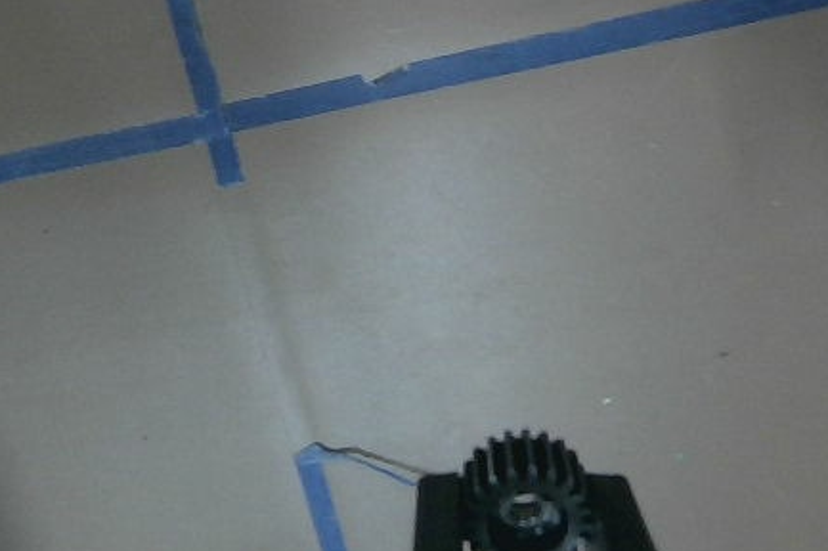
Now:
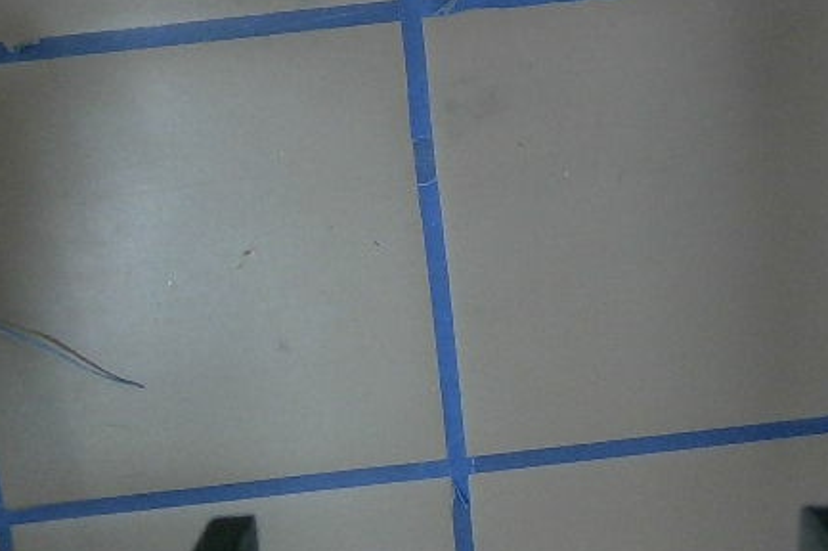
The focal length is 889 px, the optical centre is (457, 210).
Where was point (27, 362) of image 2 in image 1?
[409, 509]
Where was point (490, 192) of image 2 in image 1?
out of view
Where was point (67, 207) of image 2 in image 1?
[456, 299]
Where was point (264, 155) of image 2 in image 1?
[747, 207]
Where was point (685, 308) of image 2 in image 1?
out of view
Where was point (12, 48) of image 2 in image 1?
[372, 81]
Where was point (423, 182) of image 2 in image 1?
out of view
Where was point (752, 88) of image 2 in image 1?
out of view
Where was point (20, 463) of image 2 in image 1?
out of view
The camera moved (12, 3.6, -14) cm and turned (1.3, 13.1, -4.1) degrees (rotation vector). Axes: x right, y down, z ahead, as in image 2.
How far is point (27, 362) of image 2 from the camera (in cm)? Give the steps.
Match in image 1: (409, 509)
Lens distortion: small
Corrected for the turn = (409, 509) rotated by (-1.3, -13.1, 4.1) degrees = (174, 533)
Parallax in y = 533 - 362 = 171 px
Pixels from centre = 533 - 210 = 323 px
Depth = (focal length × move down - pixels from centre × move ahead) / parallax = (889 × 3.6 - 323 × (-14)) / 171 = (3200.4 - (-4522)) / 171 = 7722.4 / 171 = 45.2 cm
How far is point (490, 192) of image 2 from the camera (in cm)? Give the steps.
Match in image 1: out of view, so can't triangulate
Estimated depth ≈ 44.5 cm
